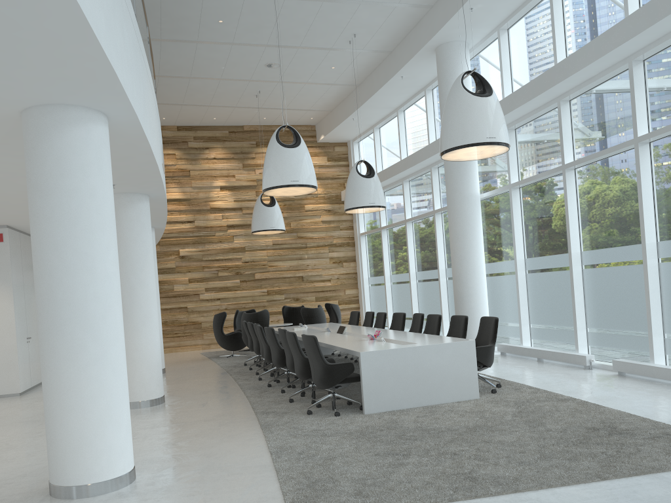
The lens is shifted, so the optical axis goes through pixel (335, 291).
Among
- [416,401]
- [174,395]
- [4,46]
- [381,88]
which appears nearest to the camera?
[4,46]

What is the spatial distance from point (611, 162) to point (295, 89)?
884 centimetres

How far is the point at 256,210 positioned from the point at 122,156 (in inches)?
331

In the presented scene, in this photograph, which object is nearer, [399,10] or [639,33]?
[639,33]

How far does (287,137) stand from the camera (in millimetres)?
18048

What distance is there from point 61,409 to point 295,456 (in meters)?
1.99

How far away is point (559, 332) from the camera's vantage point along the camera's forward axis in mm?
9945

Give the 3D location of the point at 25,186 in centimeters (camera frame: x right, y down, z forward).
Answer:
(-395, -135, 742)

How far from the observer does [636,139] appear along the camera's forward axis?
7.70m

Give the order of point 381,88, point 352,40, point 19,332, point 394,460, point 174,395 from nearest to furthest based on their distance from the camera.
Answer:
point 394,460 → point 174,395 → point 19,332 → point 352,40 → point 381,88

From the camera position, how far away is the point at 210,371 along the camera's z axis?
11966 mm

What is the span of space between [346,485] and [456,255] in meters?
7.78

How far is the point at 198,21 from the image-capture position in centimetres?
1089

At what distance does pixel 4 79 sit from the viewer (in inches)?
158

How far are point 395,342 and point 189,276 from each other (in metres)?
10.7

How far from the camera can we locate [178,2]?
10.2 metres

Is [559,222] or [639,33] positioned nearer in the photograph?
[639,33]

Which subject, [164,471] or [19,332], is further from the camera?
[19,332]

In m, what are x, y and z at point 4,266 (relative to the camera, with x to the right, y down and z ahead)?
(-5.96, -0.45, 10.48)

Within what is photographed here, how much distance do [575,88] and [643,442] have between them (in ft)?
19.7

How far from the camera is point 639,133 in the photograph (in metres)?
7.68

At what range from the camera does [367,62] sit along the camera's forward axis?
1349 centimetres

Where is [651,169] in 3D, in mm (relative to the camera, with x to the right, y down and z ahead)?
(4187, -1617, 7711)
